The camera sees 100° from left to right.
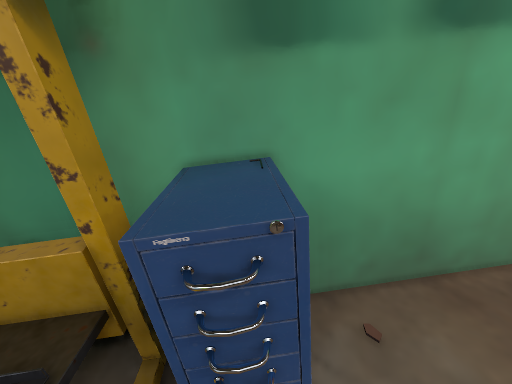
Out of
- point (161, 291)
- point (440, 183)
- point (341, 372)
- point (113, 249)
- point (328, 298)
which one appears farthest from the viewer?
point (328, 298)

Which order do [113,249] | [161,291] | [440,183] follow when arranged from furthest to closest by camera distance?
[440,183] > [113,249] > [161,291]

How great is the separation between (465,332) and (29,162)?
4.877 feet

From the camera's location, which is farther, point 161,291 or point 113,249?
point 113,249

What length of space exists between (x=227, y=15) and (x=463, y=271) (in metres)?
1.337

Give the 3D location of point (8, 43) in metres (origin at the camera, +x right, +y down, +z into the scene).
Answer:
(-0.431, -0.258, 0.372)

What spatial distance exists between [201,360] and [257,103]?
63.3 cm

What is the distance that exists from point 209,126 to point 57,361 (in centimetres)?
66.0

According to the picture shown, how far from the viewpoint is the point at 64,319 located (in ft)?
1.858

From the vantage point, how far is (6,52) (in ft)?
1.236

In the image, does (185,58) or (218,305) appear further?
(185,58)

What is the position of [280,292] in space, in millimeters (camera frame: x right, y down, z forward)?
(42, 172, 367)

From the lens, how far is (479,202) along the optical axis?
820 mm

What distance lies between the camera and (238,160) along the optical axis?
684 millimetres

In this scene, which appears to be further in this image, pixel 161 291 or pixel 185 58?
pixel 185 58

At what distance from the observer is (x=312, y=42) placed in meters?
0.581

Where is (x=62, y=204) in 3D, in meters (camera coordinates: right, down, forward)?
(-0.624, 0.040, 0.691)

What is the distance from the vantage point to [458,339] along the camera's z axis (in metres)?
0.701

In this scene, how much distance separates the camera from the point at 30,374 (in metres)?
0.425

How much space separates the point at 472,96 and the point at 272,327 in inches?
35.08

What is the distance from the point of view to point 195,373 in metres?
0.430

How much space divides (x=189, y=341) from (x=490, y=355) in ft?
2.960

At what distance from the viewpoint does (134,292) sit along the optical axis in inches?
23.78
